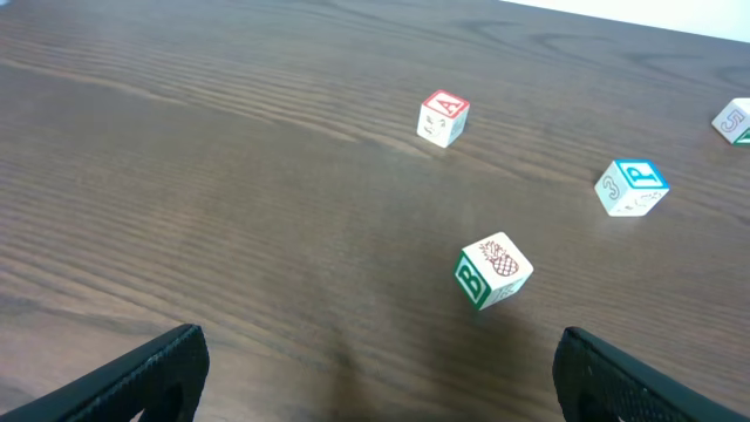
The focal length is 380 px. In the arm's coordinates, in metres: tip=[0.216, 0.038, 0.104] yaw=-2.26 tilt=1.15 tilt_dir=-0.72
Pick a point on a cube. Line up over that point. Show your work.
Cube: pixel (493, 271)
Going straight down, the gripper lands: below the image
Error right in the image: about 0.071 m
Error up in the image: about 0.076 m
Image right, in the arm's axes = (cos(yaw), sin(yaw)) = (cos(-2.26), sin(-2.26)) = (-0.636, -0.772)
Image up, in the arm's axes = (-sin(yaw), cos(yaw)) = (0.772, -0.636)
Move = error right * image right + error up * image up = 0.071 * (-0.636, -0.772) + 0.076 * (0.772, -0.636) = (0.014, -0.103) m
Target = tip + move = (0.216, 0.038) + (0.014, -0.103) = (0.230, -0.065) m
Length of the move = sqrt(0.014^2 + (-0.103)^2) = 0.104 m
Lined up already (within 0.02 m)? 0.104 >= 0.02, so no
